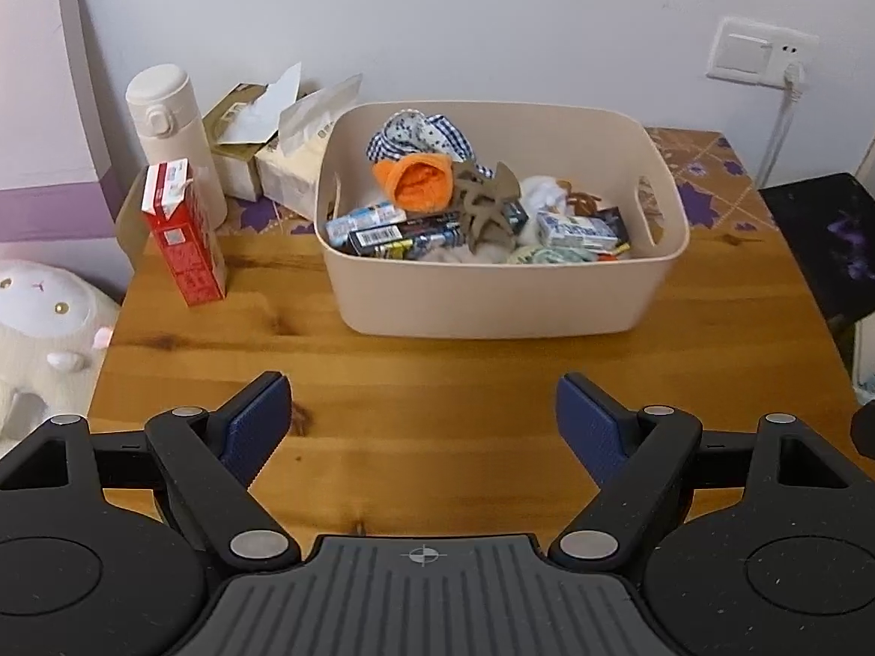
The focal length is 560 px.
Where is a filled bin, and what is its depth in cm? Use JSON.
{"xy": [501, 298], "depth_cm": 40.9}
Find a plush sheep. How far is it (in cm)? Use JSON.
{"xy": [22, 312], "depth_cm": 52.7}
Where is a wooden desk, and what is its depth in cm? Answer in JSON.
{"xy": [426, 357], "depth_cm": 46.6}
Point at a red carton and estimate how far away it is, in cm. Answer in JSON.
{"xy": [184, 237], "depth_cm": 43.4}
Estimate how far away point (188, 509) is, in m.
0.069
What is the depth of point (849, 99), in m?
0.594
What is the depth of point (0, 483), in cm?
6.4
